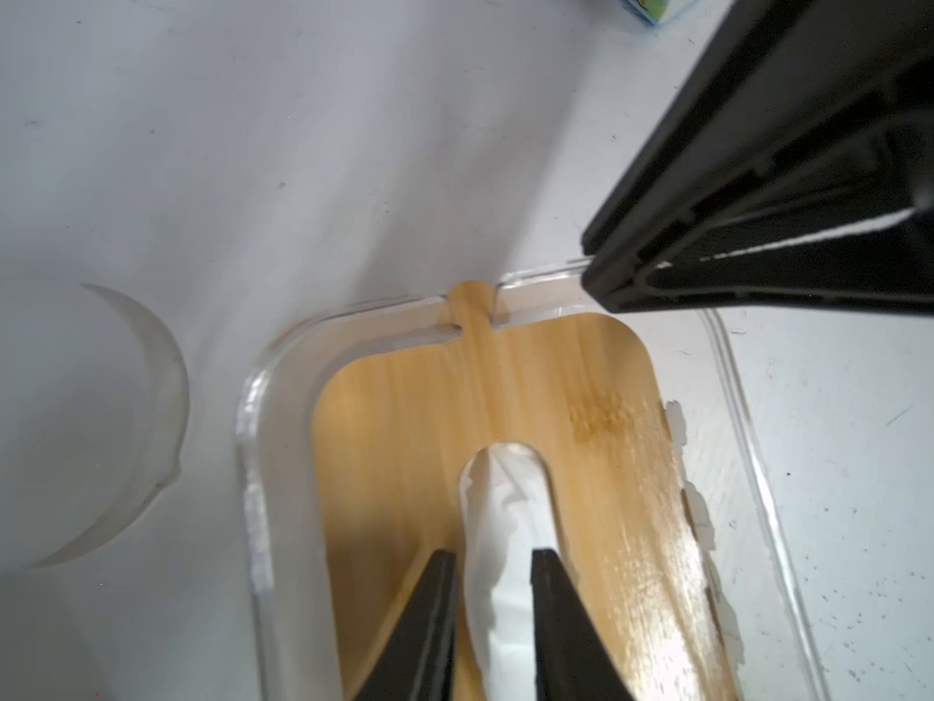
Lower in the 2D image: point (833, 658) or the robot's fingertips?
point (833, 658)

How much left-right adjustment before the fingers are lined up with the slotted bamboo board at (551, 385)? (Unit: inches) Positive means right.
0.7

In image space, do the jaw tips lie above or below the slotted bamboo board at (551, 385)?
below

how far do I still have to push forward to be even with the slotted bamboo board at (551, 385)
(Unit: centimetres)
3.8

